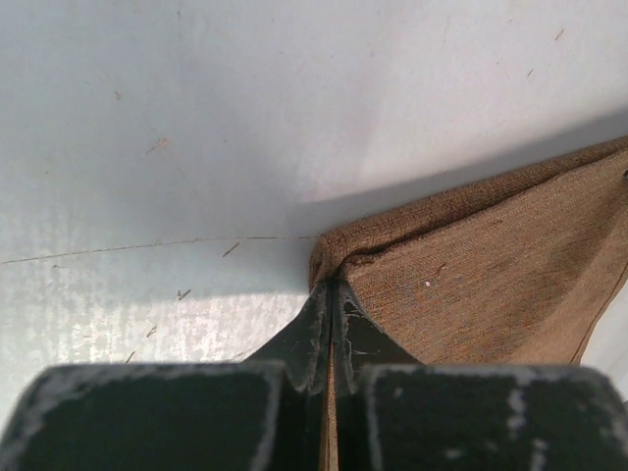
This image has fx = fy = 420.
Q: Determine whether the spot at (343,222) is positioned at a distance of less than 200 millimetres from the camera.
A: Yes
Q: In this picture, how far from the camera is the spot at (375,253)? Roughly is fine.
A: About 149 millimetres
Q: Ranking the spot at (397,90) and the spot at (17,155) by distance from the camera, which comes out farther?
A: The spot at (397,90)
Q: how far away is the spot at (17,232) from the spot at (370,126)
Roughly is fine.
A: About 92 millimetres
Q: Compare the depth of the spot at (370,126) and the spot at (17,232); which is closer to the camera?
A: The spot at (17,232)
